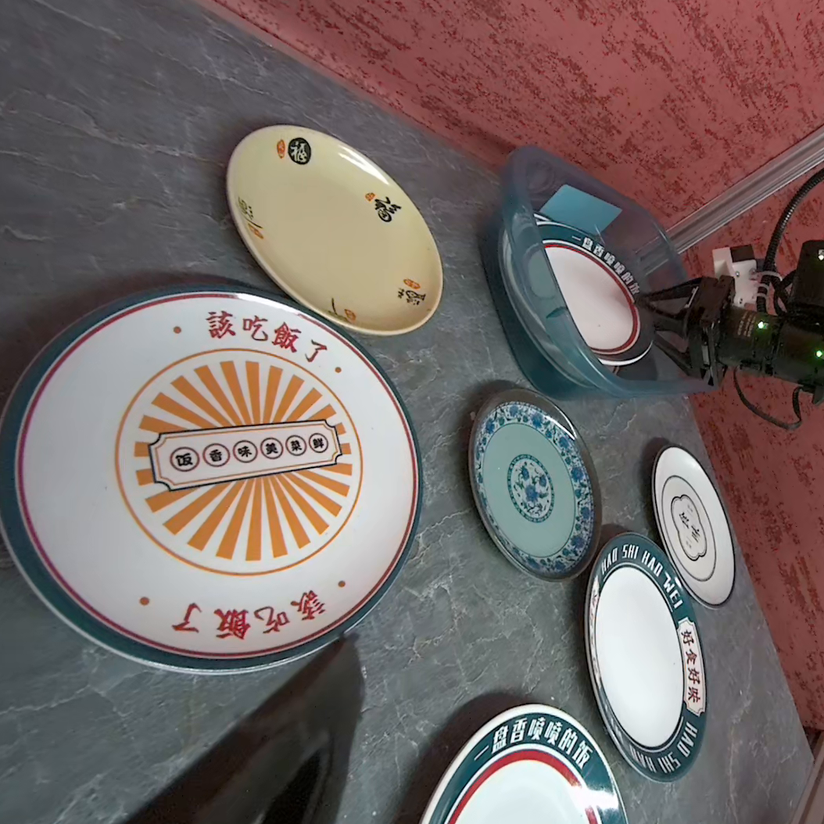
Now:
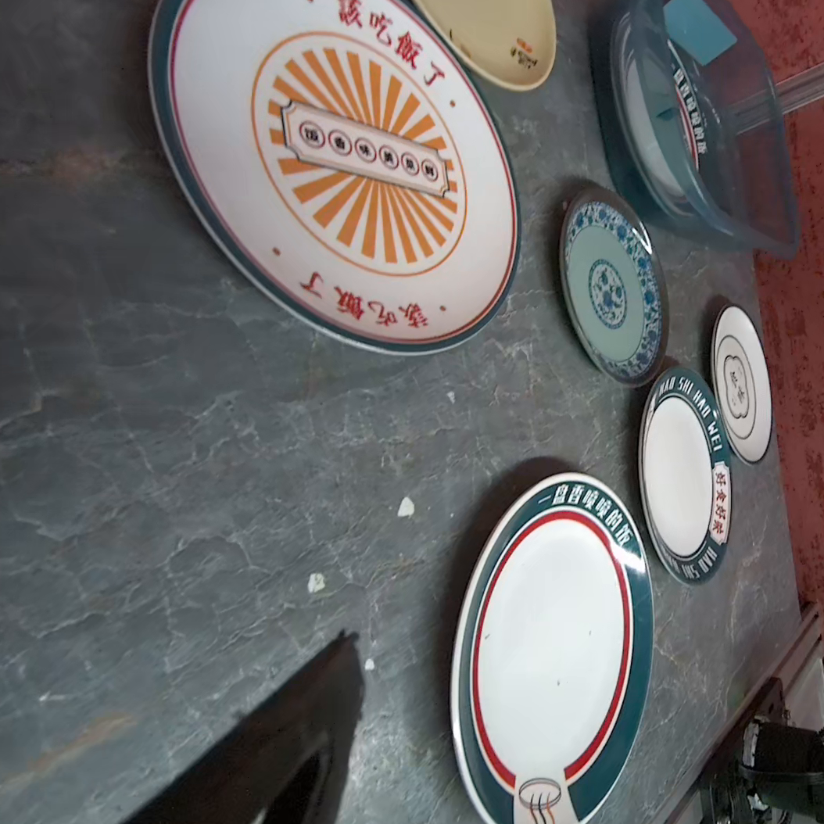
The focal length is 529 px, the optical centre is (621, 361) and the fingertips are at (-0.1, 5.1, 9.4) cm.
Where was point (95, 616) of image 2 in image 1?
out of view
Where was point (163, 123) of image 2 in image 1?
[8, 522]
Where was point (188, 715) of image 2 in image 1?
out of view
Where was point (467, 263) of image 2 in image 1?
[366, 523]
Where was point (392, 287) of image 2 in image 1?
[282, 582]
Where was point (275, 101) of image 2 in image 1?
[142, 441]
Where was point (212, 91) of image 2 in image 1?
[68, 459]
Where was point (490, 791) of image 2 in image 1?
out of view
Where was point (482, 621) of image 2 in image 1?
out of view
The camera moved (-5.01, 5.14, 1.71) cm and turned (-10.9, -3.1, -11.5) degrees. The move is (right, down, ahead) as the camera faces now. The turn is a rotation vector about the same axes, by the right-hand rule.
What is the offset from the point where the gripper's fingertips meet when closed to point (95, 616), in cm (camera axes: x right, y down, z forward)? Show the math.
Match in image 1: out of view, so can't triangulate
Depth by eye ≈ 16.5 cm
Right of the camera ≈ -16.5 cm
Down from the camera ≈ 7.5 cm
From the fingertips = (right, down, depth) - fingertips = (-16.5, 7.5, 16.5) - (-0.1, 5.1, 9.4) = (-16.4, 2.4, 7.1) cm
Between the fingers? no
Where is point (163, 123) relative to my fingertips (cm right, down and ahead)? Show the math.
Match in image 1: (8, 522)
Lens distortion: small, but non-square pixels can throw off triangulation
Depth by eye ≈ 18.4 cm
Right of the camera ≈ -16.0 cm
Down from the camera ≈ -7.8 cm
From the fingertips = (right, down, depth) - fingertips = (-16.0, -7.8, 18.4) - (-0.1, 5.1, 9.4) = (-15.9, -12.9, 9.0) cm
Between the fingers? no
